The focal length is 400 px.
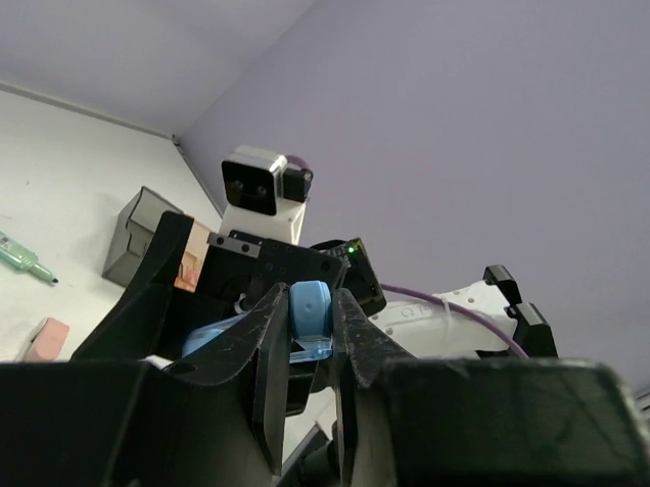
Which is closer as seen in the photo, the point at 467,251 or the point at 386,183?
the point at 467,251

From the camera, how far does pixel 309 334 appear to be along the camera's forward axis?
0.403ft

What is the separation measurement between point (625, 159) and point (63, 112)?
3.178ft

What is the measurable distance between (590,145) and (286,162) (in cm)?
65.6

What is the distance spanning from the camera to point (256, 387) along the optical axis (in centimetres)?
5.4

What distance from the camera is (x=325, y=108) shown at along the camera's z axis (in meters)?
0.88

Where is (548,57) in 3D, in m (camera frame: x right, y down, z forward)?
(0.401, -0.334, 0.713)

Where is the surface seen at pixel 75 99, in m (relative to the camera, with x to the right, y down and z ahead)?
(-0.469, -0.270, 0.751)

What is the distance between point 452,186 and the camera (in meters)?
0.79

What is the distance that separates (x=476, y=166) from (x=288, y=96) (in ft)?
1.45

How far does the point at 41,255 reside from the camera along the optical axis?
48.0cm

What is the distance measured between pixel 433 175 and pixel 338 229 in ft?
0.75

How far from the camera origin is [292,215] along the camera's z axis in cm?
28.9

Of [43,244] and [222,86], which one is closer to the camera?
[43,244]

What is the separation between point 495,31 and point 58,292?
32.56 inches

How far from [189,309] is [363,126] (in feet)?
2.20

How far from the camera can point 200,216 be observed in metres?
0.84

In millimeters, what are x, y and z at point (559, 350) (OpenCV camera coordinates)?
(436, 199, 731)

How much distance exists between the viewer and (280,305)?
4.73 inches

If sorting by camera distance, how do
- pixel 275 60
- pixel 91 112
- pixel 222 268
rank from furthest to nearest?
pixel 275 60, pixel 91 112, pixel 222 268

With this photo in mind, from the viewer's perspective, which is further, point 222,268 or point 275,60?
point 275,60

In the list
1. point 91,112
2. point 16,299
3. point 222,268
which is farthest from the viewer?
point 91,112

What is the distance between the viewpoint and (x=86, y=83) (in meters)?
0.73
